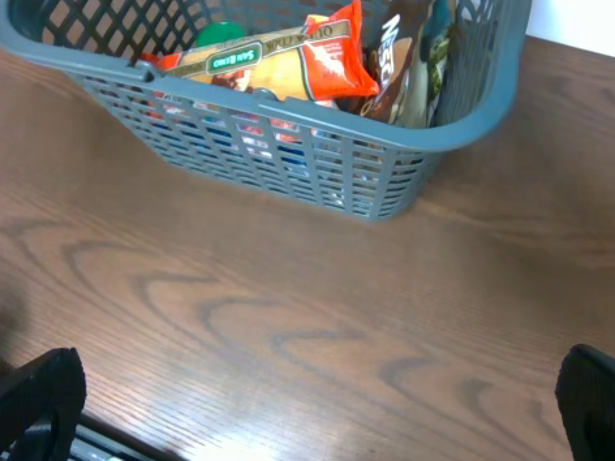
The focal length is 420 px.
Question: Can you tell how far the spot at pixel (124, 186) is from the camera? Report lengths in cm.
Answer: ~60.9 cm

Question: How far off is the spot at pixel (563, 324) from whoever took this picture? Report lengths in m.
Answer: ~0.495 m

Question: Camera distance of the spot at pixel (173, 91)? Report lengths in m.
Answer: ~0.321 m

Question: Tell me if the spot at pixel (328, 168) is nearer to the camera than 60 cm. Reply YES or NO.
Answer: YES

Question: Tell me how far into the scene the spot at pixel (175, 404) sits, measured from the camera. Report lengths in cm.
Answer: ~50.2 cm

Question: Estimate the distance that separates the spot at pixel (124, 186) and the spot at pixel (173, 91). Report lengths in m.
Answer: ~0.330 m

